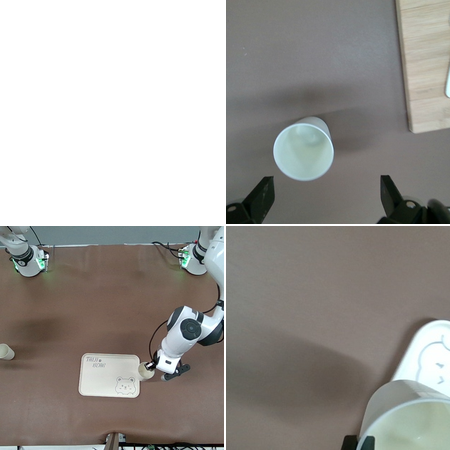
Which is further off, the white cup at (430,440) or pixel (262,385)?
pixel (262,385)

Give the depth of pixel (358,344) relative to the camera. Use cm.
27.6

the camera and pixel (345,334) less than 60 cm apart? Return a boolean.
True

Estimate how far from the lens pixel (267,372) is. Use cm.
26.9

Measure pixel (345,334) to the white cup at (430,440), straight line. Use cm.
12.9

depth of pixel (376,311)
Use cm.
27.7

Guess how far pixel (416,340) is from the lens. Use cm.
27.6

